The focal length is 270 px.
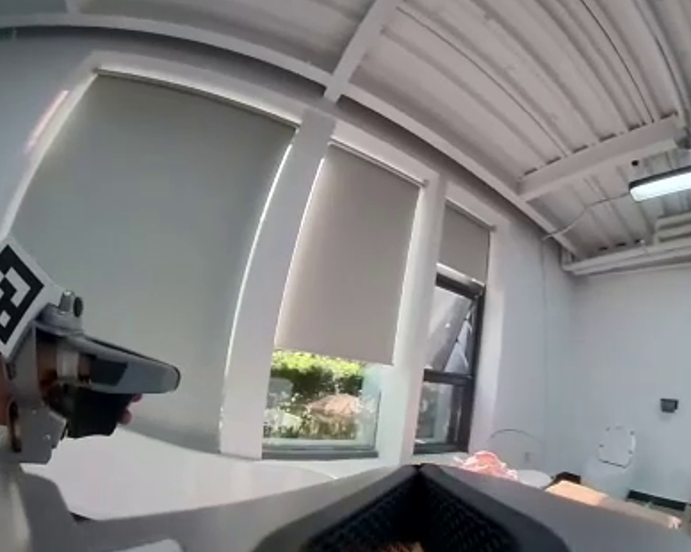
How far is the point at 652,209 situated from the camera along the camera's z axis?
1519mm

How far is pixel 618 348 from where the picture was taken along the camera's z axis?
1823 mm

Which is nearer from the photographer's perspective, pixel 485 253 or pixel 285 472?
pixel 285 472

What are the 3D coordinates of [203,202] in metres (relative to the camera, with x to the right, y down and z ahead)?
(-0.812, -0.433, 1.554)

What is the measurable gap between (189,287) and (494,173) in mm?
2255

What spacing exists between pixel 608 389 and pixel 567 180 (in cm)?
223.6

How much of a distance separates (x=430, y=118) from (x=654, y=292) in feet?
9.35

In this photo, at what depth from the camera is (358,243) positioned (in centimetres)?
183.6

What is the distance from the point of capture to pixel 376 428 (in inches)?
68.06

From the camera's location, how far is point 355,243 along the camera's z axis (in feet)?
6.00

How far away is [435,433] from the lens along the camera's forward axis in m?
1.95

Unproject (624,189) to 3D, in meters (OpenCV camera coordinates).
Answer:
(2.325, -0.935, 1.564)

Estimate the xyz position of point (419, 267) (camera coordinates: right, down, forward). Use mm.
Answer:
(495, -64, 1799)

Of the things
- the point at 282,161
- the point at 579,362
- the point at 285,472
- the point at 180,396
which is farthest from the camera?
the point at 579,362

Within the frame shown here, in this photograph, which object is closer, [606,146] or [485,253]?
[606,146]

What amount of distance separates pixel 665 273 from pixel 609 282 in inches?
25.91

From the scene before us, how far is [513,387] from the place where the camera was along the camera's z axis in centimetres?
182.2

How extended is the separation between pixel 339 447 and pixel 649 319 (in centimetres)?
328.0

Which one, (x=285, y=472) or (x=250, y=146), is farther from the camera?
(x=250, y=146)

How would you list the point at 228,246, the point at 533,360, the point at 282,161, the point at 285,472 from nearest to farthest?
the point at 285,472
the point at 228,246
the point at 282,161
the point at 533,360

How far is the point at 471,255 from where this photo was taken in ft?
7.27

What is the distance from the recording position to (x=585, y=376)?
2068 mm

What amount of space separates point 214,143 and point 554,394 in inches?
141.02
